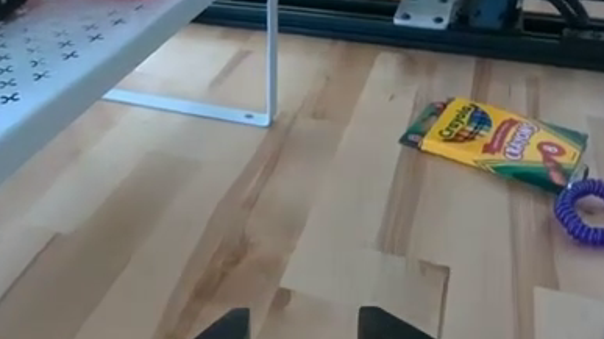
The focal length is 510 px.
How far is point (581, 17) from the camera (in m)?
0.456
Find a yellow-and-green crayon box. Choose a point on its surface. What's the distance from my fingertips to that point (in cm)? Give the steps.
Where the fingertips would meet: at (307, 326), depth ≈ 11.0 cm
Yellow-and-green crayon box: at (525, 149), depth ≈ 34.3 cm
Forward = object depth - fingertip depth = 34.3 - 11.0 = 23.3 cm
Right of the fingertips ≈ 17.1 cm
Down from the fingertips ≈ -7.9 cm
Total distance = sqrt(forward^2 + right^2 + down^2) = sqrt(23.3^2 + 17.1^2 + (-7.9)^2) = 30.0 cm
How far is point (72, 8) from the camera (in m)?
0.212
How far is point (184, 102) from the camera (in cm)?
41.9
